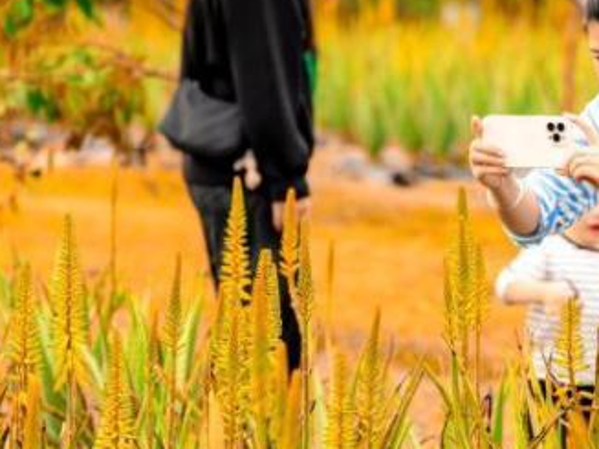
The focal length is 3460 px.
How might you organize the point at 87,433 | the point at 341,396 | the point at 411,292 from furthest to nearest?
the point at 411,292 > the point at 87,433 > the point at 341,396

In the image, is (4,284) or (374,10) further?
(374,10)

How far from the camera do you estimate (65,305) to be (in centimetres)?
414

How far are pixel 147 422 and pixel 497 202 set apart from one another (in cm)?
79

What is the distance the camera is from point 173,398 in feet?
14.3

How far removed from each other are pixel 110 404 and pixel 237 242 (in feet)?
0.88

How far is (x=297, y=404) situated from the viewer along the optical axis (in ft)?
9.51

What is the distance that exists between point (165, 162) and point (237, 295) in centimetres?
1637

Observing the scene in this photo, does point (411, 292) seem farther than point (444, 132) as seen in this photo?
No

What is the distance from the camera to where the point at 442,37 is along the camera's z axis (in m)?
22.4

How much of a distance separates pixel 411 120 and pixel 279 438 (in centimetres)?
1687

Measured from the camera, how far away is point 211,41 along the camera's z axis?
7.86 m

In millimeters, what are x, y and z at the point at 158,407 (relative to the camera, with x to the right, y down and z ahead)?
(-228, 296, 5612)

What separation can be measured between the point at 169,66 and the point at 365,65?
1203 millimetres

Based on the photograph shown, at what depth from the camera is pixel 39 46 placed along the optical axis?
1308 cm

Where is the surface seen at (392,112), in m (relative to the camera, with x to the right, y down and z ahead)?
(0.54, -0.65, 20.02)

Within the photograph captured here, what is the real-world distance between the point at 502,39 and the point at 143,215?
18.5 ft

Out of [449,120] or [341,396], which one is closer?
[341,396]

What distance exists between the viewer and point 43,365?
24.5 ft

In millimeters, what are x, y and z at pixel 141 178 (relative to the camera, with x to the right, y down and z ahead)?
(-845, -246, 18598)

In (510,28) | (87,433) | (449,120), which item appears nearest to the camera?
(87,433)

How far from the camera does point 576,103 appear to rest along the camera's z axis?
58.0ft

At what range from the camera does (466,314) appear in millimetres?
4032
